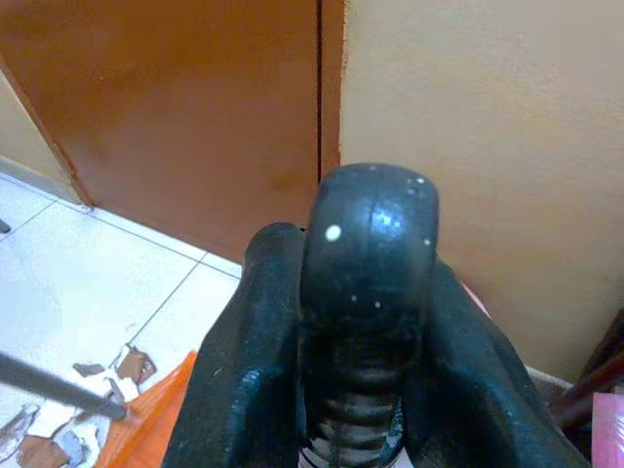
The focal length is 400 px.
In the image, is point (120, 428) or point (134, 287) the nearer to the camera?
point (120, 428)

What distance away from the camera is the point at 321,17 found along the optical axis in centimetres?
48.0

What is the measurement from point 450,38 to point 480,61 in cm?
4.1

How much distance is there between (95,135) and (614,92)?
943mm

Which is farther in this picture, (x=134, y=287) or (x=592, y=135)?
(x=134, y=287)

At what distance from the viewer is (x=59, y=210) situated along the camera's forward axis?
4.307 ft

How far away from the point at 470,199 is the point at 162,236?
89.6 centimetres

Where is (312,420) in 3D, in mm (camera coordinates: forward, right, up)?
(70, 0, -34)

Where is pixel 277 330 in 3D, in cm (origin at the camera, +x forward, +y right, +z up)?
(5.9, -0.5, -1.5)

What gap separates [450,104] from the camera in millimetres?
475

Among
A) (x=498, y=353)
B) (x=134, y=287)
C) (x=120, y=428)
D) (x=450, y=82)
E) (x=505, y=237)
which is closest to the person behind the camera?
(x=498, y=353)

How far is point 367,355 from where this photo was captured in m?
0.060

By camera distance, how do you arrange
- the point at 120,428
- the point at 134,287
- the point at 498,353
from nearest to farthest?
the point at 498,353, the point at 120,428, the point at 134,287

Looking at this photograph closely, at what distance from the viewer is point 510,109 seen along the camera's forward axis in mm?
447

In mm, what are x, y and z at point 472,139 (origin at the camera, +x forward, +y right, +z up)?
(494, 203, 111)

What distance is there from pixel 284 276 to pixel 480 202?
0.539m

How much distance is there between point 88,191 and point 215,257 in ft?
1.324

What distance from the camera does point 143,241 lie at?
1187 mm

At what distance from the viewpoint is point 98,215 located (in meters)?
1.250

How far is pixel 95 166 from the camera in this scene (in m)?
0.974

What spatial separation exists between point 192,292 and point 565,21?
0.944 metres

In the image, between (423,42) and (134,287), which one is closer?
(423,42)

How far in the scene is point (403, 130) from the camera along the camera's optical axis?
53.1 cm
